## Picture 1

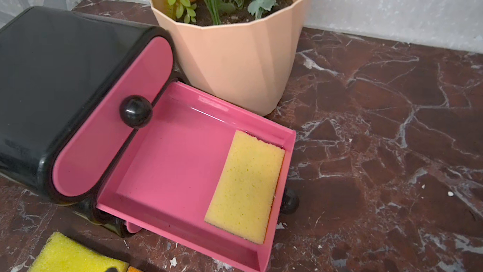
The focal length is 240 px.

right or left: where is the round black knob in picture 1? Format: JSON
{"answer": "left"}

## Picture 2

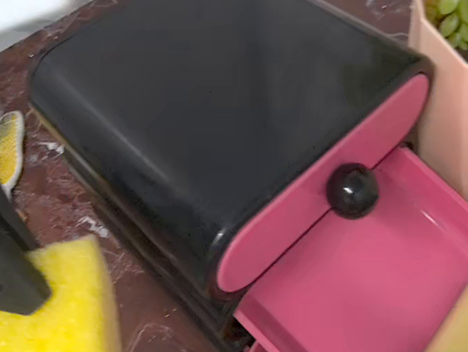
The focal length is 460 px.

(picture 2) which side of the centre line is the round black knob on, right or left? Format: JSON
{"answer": "right"}

